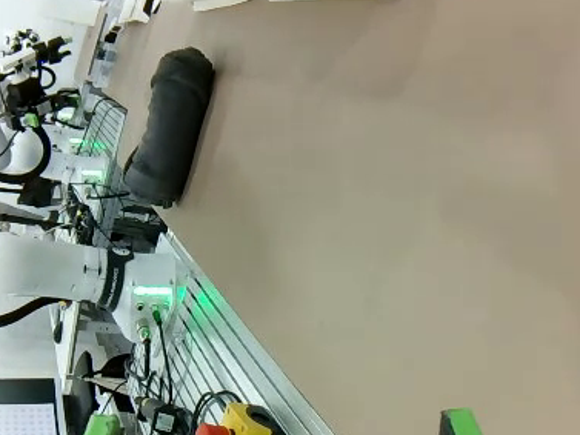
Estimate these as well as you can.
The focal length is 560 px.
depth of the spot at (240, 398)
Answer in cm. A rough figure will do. Close to 79 cm.
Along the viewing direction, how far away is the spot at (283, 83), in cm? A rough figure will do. Estimated at 55 cm.
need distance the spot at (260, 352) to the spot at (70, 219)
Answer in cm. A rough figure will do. Best guess: 204 cm.
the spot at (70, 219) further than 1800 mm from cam yes
